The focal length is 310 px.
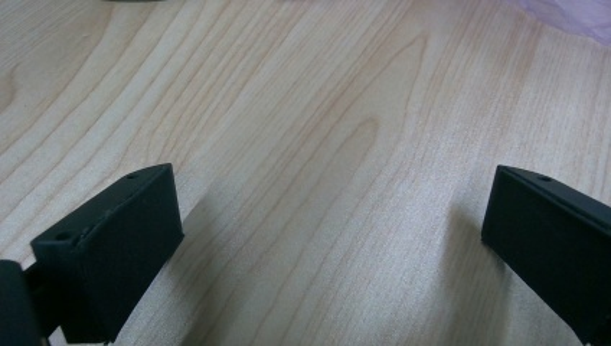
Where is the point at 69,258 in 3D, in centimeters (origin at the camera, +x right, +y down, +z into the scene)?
(-3.9, 1.4, 5.1)

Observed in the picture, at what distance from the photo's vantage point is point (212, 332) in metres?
0.09

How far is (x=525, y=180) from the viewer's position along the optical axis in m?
0.07

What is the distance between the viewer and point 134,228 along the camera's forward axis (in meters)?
0.07

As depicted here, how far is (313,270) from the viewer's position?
92mm

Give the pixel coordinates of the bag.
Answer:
[577, 15]

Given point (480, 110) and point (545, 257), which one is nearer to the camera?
point (545, 257)

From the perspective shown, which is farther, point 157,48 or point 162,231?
point 157,48

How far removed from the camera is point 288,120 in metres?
0.11

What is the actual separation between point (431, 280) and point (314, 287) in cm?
3.4

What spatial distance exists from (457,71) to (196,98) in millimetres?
101

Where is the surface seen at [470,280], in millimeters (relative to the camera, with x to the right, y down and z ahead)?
(48, 31, 91)

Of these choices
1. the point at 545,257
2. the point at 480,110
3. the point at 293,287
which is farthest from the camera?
the point at 480,110

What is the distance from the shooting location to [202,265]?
93 mm

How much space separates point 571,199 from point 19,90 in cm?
17.7

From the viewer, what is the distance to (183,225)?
9.8 centimetres

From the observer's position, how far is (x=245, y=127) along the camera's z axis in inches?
4.39

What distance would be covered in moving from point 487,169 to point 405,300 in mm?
53
